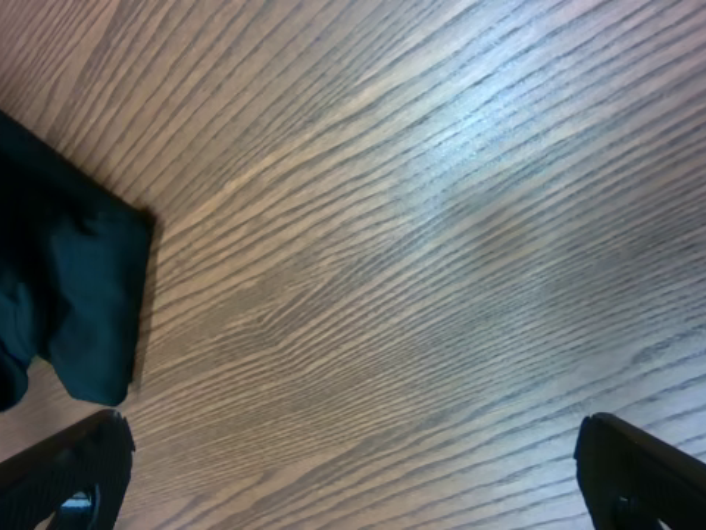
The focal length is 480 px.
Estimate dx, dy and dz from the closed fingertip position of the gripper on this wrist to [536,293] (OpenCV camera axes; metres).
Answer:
(0.083, -0.022, 0.120)

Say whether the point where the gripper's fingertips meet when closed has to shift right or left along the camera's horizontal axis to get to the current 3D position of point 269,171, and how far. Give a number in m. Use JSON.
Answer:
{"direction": "left", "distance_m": 0.044}

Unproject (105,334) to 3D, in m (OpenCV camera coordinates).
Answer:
(-0.166, 0.047, 0.318)

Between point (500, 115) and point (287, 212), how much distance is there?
0.117 meters

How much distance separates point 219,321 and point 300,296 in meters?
0.062

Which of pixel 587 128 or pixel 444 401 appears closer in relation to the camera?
pixel 587 128

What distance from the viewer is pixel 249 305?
0.281 meters

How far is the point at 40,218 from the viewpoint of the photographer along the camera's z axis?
314 millimetres

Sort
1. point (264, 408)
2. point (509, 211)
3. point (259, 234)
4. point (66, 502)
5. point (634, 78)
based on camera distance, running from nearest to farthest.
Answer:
point (66, 502) → point (634, 78) → point (509, 211) → point (259, 234) → point (264, 408)

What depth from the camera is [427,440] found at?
257 millimetres

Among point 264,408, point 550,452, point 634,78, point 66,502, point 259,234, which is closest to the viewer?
point 66,502

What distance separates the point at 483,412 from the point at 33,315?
0.984ft

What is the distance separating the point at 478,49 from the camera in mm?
198

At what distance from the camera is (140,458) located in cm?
36.2

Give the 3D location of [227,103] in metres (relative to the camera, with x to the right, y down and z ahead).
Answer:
(-0.067, -0.085, 0.252)

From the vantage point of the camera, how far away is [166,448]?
0.346 meters

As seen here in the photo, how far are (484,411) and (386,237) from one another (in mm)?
100

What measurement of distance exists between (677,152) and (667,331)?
0.073 meters

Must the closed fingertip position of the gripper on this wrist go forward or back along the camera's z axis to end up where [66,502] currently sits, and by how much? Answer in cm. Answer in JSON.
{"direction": "back", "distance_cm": 1.8}

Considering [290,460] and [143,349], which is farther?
[143,349]

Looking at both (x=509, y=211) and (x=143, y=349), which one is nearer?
(x=509, y=211)

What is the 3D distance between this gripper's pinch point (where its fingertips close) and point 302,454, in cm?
21.9

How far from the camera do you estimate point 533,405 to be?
0.751 feet

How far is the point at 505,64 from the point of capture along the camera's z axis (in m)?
0.195

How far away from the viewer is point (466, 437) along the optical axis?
0.812ft

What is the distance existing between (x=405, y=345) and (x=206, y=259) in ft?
0.421

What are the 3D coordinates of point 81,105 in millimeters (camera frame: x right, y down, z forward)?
(-168, -99, 293)
